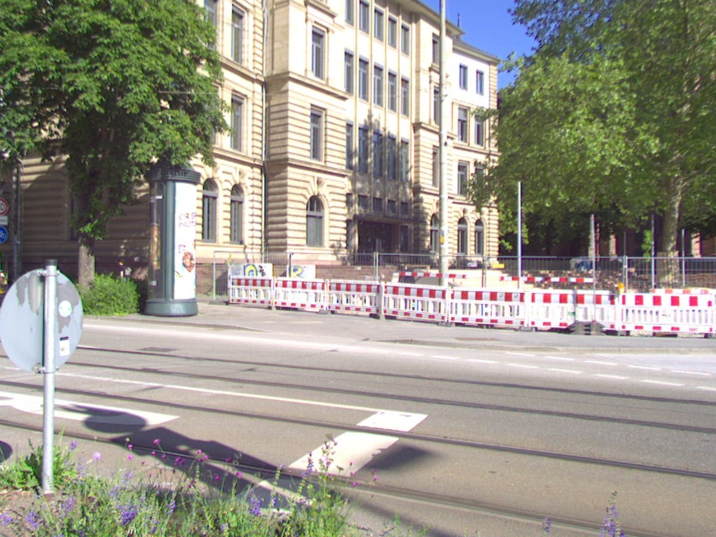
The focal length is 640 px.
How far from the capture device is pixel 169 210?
18.8 metres

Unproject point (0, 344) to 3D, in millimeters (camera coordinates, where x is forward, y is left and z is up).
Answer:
(11667, 6833, -1436)

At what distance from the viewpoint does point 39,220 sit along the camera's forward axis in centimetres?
2805

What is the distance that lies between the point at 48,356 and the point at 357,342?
6.54m

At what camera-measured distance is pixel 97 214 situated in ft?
64.7

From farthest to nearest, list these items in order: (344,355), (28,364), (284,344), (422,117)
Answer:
(422,117) > (284,344) > (344,355) > (28,364)

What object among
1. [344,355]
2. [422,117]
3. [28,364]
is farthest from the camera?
[422,117]

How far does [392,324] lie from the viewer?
1909cm

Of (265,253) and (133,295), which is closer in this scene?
(133,295)

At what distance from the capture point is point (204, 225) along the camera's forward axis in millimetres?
30360

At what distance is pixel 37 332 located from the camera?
1462 cm

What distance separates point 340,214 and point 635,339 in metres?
23.4

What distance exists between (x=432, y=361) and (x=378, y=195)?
1255 inches

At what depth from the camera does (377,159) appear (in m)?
43.2

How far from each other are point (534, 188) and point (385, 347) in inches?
784

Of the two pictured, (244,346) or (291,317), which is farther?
(291,317)

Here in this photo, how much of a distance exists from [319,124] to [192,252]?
1904 centimetres

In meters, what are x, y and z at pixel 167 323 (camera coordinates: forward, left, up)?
(17.59, 5.34, -1.51)

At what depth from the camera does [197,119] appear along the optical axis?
20.0 meters

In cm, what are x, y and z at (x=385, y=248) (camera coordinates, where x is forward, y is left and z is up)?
(4416, -181, 130)

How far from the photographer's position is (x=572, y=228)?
73365 millimetres

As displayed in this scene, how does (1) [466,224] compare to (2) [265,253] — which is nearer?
(2) [265,253]

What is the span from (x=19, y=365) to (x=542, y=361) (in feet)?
27.8
